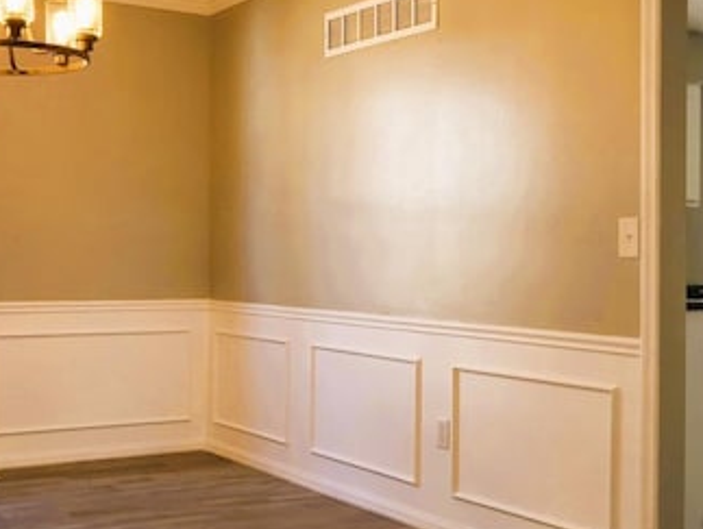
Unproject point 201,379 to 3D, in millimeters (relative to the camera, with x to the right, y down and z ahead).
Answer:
(-888, 681, 6108)

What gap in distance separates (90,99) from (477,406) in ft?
9.61

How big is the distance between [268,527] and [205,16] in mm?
3144

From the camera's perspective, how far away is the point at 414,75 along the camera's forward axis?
14.7 ft

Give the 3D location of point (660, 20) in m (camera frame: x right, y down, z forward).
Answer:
(1.00, -0.79, 3.39)

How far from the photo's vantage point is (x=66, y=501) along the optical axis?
4.74 meters

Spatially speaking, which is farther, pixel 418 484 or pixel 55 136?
pixel 55 136

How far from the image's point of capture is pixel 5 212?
549 centimetres

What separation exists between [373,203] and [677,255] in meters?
1.64

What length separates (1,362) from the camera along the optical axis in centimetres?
550

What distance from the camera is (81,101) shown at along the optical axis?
225 inches

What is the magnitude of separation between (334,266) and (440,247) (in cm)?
84

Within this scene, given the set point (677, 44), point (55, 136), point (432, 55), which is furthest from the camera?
point (55, 136)

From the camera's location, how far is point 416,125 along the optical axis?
4457 millimetres

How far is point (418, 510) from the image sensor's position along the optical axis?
14.5 ft

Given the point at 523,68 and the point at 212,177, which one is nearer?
the point at 523,68

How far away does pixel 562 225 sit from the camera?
3744 mm

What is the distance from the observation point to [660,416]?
3409 mm

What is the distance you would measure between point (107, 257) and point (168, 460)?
1.19 m

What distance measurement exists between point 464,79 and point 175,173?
2375 mm

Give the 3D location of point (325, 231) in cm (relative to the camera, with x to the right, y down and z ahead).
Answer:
(-13, -16, 508)

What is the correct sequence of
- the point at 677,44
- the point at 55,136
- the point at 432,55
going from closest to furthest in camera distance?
the point at 677,44 → the point at 432,55 → the point at 55,136

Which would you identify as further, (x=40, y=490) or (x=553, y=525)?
(x=40, y=490)
